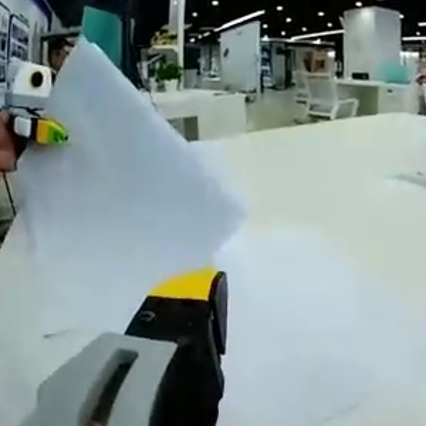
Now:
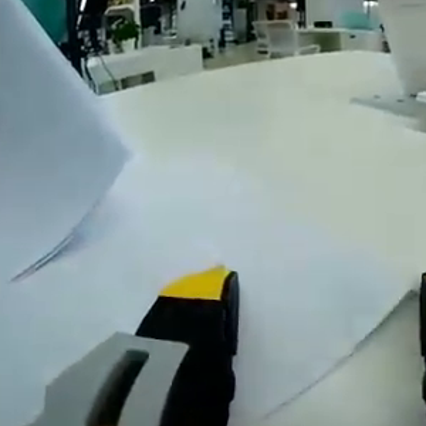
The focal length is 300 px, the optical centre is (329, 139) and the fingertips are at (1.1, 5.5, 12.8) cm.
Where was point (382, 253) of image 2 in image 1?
[421, 309]
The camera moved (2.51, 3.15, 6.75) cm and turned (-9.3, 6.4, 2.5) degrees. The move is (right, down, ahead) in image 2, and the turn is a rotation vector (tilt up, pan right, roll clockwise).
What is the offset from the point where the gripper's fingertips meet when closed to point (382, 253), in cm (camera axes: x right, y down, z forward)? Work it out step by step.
Match in image 1: (421, 309)
Lens distortion: too large to triangulate
Estimated depth ≈ 14.1 cm
Right of the camera ≈ 2.7 cm
Down from the camera ≈ 5.7 cm
Offset = (right, down, depth) - fingertips = (2.7, 5.7, 14.1) - (1.1, 5.5, 12.8) = (1.6, 0.2, 1.3) cm
Between the fingers? maybe
